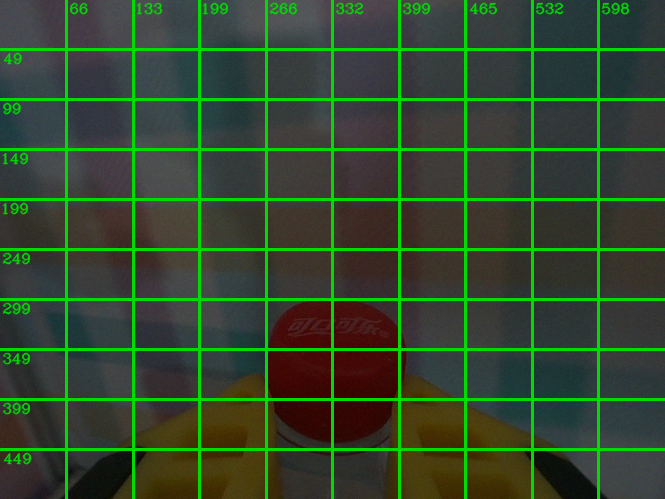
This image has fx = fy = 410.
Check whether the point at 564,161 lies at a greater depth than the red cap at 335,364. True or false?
true

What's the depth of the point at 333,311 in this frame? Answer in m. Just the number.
0.093

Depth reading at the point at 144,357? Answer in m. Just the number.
0.632

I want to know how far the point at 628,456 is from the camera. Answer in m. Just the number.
0.445

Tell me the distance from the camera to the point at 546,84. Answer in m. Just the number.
0.351

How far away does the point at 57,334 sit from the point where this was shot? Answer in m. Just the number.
0.681

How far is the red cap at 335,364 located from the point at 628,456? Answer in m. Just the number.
0.534

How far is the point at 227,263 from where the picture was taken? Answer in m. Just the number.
0.521

